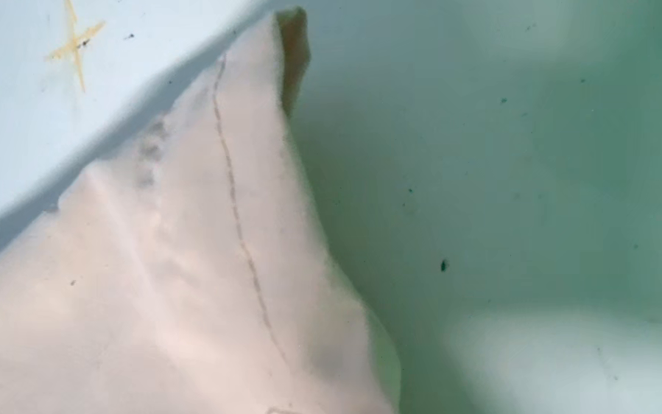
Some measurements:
From the camera's point of view, is the point at (103, 278) more than 10 inches away?
no

Give the depth of the point at (541, 389) relative to the camera. Round it.
4 inches

If I drew a straight line from the point at (103, 278) to the point at (147, 107), how long would it be? Round it.
2 inches

